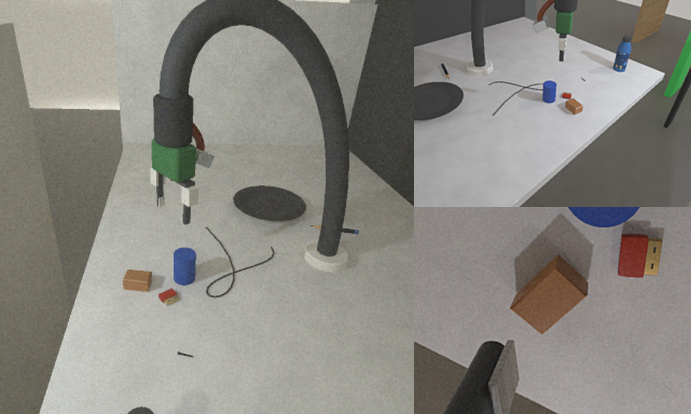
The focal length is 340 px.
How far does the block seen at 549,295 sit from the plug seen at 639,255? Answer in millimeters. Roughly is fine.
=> approximately 67 mm
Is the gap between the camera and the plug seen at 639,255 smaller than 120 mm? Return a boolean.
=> false
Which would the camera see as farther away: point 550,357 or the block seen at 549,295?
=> point 550,357
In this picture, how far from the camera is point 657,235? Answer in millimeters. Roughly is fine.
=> approximately 225 mm
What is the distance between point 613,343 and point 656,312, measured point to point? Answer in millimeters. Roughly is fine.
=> approximately 44 mm
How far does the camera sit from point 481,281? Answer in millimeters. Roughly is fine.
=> approximately 256 mm
